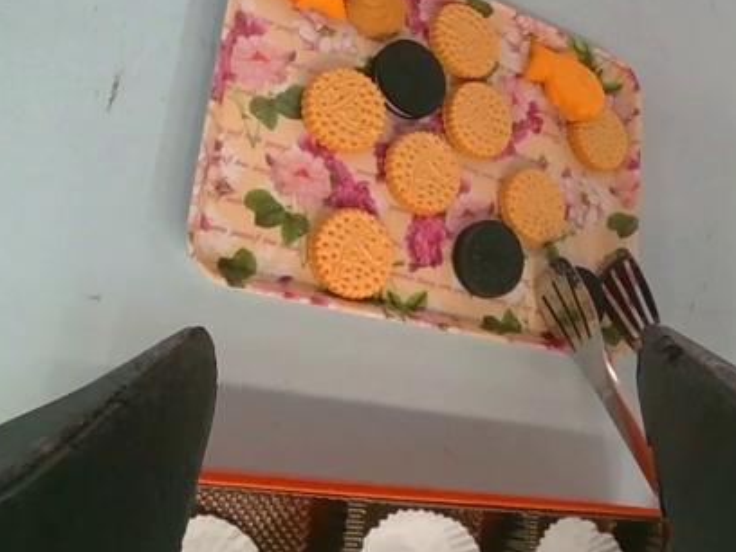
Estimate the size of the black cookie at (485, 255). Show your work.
Real size ≈ 4.6 cm
Opposite edges: (468, 225), (508, 292)
Size in the image = √((508 − 468)² + (292 − 225)²) = 78 px
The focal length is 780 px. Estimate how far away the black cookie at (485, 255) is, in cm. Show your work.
Depth = focal length × real size ÷ size in the image = 780 × 4.6 ÷ 78 = 46.0 cm
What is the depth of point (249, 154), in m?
0.40
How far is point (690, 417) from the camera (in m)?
0.12
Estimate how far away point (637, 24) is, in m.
0.58
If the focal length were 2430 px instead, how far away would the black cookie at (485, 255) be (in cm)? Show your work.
Depth = focal length × real size ÷ size in the image = 2430 × 4.6 ÷ 78 = 143.3 cm
